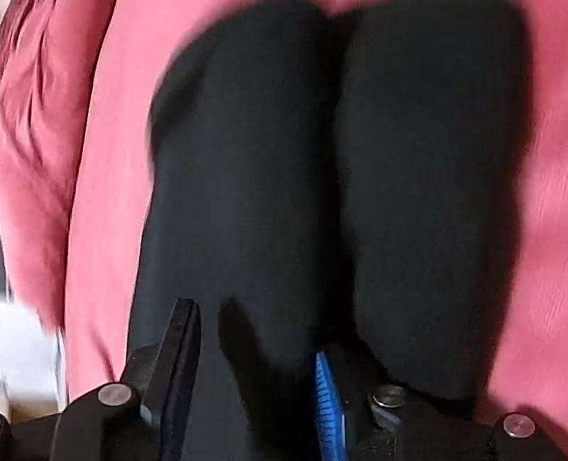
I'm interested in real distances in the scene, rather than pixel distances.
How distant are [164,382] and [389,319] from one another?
0.169 feet

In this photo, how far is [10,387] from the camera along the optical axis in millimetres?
1742

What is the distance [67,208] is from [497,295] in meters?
1.125

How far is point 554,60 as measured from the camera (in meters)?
0.076

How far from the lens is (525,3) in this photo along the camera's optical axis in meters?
0.080

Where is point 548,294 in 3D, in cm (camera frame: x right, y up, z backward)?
(5.4, -1.4, -7.7)

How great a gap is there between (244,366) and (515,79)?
0.098 metres

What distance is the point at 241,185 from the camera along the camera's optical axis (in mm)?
113

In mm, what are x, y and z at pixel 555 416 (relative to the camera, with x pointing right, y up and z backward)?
(57, -39, -72)

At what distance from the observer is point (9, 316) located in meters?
1.666

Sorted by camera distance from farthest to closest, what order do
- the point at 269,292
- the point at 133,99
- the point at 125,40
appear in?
the point at 125,40, the point at 133,99, the point at 269,292

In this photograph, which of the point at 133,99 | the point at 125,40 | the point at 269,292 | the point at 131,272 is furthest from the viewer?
the point at 125,40

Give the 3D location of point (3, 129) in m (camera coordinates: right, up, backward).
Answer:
(-0.804, 0.282, -1.045)

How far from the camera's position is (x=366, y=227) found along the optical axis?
0.104 meters

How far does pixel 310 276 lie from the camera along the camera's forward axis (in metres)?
0.106

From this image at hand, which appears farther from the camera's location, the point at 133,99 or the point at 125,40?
the point at 125,40

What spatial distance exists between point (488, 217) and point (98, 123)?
742 mm

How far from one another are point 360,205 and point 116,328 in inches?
13.17

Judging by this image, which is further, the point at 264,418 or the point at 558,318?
the point at 264,418

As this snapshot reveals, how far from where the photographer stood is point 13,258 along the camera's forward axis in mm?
1041

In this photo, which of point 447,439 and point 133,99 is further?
point 133,99

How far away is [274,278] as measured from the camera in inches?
4.28

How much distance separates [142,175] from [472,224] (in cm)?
30.6
